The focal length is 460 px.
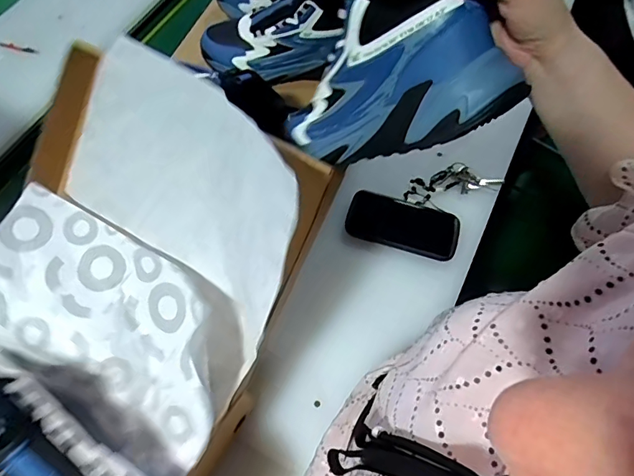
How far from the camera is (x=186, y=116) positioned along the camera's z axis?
420mm

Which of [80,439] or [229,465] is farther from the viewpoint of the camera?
[229,465]

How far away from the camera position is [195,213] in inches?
17.48

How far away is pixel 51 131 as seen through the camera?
49.3cm

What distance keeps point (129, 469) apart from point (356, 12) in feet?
1.355

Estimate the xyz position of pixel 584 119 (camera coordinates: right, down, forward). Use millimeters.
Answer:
(218, -97, 373)

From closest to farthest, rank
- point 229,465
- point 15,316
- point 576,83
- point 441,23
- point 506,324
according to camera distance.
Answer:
point 506,324 → point 441,23 → point 576,83 → point 15,316 → point 229,465

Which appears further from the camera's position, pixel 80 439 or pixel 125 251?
pixel 125 251

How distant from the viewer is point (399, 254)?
2.266ft

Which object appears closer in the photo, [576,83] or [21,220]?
[576,83]

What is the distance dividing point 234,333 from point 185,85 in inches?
9.40

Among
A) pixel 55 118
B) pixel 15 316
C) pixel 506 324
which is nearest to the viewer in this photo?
pixel 506 324

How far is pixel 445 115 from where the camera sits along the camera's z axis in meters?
0.331

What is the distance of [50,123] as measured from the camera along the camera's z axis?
489 mm

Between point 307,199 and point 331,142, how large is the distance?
0.227 ft

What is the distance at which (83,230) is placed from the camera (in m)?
0.476

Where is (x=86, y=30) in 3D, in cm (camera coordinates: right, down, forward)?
(-44.8, -40.3, 89.1)

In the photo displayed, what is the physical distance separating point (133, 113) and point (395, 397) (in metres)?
0.355

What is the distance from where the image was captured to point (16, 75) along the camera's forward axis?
840mm

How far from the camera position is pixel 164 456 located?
42.9 centimetres

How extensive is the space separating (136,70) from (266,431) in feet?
1.411

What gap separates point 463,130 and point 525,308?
0.134 m

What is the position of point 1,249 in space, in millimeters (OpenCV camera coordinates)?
(-314, 11, 456)
